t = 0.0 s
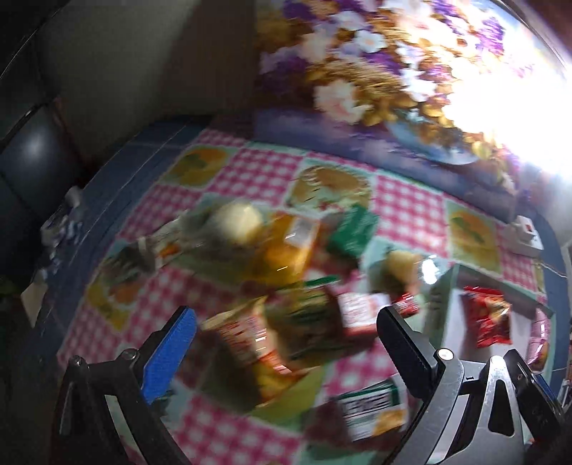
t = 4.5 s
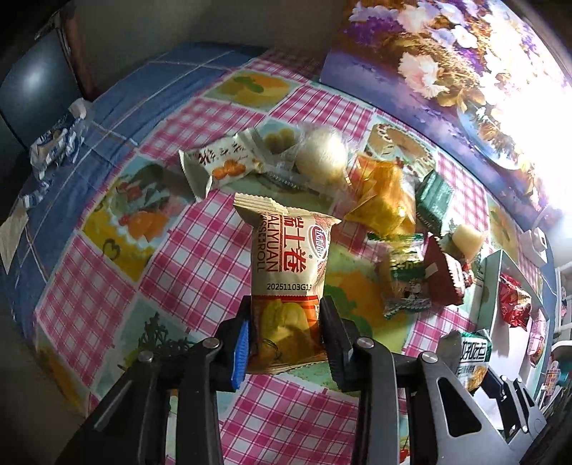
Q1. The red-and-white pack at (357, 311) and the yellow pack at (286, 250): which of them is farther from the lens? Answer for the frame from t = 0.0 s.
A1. The yellow pack

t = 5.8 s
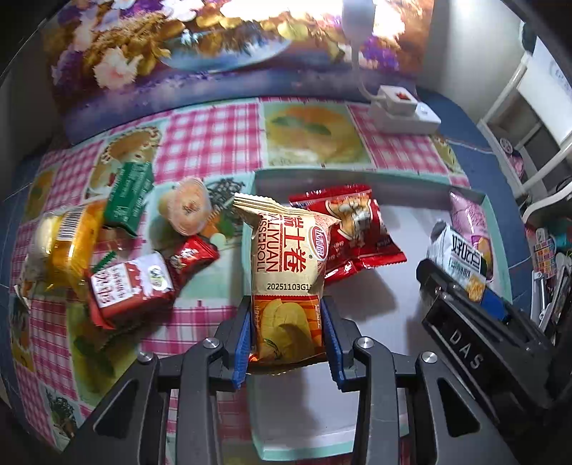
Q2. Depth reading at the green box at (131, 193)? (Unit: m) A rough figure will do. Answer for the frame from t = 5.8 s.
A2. 0.17 m

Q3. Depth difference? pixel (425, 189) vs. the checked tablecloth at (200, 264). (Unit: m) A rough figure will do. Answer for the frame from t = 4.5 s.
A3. 0.03 m

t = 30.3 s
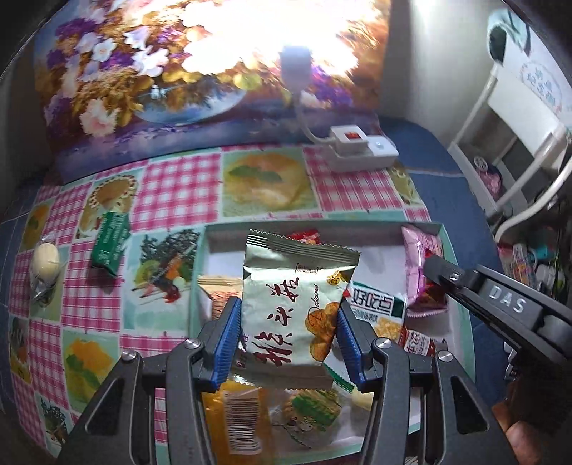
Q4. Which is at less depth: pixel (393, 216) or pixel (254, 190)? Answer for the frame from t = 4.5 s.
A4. Pixel (393, 216)

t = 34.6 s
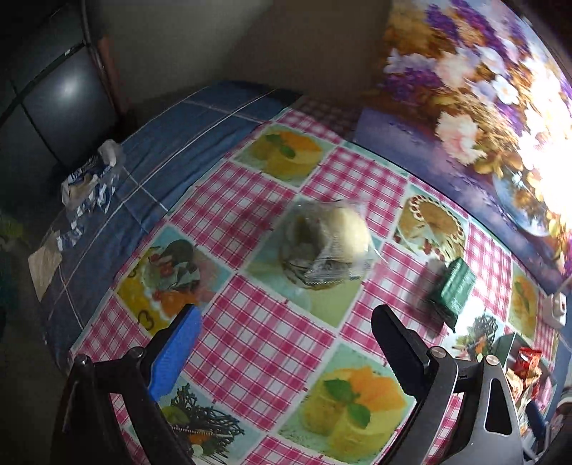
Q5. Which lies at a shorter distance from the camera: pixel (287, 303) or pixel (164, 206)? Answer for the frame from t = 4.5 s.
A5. Pixel (287, 303)

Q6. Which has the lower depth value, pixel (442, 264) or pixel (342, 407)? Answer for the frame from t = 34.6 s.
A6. Pixel (342, 407)

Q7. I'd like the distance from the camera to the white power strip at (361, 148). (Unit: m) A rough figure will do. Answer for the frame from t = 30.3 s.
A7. 0.27 m

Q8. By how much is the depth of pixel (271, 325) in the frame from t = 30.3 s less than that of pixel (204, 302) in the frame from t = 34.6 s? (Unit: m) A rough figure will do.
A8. 0.11 m

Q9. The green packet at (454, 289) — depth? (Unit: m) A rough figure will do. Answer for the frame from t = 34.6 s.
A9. 0.19 m

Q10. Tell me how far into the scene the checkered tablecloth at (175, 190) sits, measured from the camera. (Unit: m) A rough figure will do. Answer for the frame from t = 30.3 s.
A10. 0.26 m

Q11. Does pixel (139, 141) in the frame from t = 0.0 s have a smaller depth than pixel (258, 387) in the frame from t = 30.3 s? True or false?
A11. False

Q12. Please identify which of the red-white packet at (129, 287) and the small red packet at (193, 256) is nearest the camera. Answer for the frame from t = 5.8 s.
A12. The red-white packet

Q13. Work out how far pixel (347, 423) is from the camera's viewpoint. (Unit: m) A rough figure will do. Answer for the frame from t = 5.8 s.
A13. 0.14 m

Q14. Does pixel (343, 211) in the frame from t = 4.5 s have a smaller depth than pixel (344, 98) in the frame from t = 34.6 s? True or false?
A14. True

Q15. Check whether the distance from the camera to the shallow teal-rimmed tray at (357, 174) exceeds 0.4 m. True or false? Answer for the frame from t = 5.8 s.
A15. False

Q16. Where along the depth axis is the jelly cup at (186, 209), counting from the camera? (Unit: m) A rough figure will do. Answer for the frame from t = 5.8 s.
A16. 0.16 m

